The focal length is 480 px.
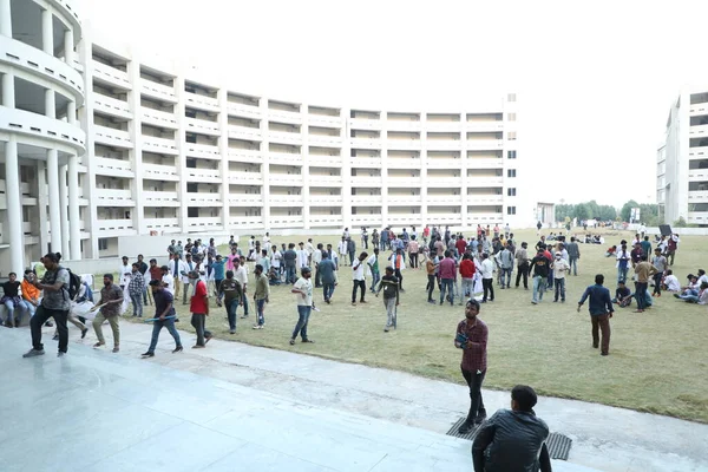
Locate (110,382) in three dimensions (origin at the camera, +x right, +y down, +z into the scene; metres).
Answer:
(-4.08, 2.46, 8.05)

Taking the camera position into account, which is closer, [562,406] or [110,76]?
[562,406]

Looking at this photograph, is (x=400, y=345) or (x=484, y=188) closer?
(x=400, y=345)

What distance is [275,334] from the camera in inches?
487

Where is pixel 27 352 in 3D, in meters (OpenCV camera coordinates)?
(-6.69, 2.38, 9.85)

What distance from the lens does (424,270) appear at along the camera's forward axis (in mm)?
24531

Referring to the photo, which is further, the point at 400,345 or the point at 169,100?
the point at 169,100

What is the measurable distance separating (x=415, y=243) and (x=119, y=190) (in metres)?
29.5

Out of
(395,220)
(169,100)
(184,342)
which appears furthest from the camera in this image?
(395,220)

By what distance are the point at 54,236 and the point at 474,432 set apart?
21887 millimetres

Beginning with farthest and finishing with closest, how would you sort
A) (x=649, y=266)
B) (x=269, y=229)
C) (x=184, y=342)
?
1. (x=269, y=229)
2. (x=649, y=266)
3. (x=184, y=342)

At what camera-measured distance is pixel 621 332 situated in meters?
12.2

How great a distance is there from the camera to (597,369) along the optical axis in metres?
9.07

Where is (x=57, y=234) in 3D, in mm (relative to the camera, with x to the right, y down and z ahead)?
(-13600, -81, 22031)

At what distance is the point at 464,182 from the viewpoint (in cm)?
6619

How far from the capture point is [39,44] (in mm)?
25281

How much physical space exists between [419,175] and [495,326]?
5518 centimetres

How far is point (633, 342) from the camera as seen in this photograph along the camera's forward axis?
11062 millimetres

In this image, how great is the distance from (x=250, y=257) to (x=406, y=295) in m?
7.71

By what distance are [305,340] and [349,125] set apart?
178 feet

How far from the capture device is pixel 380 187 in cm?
6494

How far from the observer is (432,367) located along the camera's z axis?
9.39m

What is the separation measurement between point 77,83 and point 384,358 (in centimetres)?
2083
